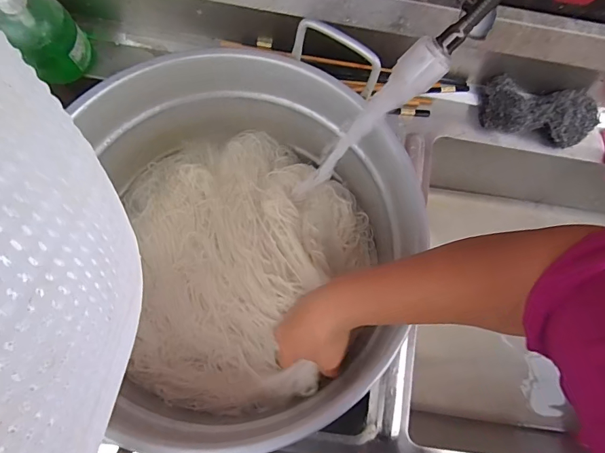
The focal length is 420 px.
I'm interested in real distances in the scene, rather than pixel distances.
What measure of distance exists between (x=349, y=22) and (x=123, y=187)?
0.392 metres

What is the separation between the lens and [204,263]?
566 millimetres

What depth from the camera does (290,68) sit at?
0.524 m

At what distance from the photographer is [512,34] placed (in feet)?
1.688

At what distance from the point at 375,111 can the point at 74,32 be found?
0.398 metres

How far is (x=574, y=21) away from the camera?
0.508 m

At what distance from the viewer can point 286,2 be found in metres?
0.513

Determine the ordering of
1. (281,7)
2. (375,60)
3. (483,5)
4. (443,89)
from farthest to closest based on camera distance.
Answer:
(443,89) → (281,7) → (375,60) → (483,5)

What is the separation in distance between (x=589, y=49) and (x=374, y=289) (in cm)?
43.9

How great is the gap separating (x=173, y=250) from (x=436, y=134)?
1.344 ft

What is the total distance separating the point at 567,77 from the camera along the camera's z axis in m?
0.597

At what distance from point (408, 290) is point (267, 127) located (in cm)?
39.6

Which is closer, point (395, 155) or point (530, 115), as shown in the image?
point (395, 155)

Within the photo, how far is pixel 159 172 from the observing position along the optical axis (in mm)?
633

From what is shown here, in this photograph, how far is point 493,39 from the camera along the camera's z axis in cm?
52.3

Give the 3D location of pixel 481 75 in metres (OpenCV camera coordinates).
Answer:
(0.276, -0.233, 0.646)

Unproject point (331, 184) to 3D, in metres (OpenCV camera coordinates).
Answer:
(0.045, -0.065, 0.647)

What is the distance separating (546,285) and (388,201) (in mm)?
265

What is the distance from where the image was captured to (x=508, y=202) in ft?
2.786

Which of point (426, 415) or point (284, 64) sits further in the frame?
point (426, 415)

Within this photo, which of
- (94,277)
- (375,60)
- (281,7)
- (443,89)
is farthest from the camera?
(443,89)

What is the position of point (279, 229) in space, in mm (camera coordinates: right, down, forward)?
(-31, 4, 569)

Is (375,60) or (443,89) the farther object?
(443,89)
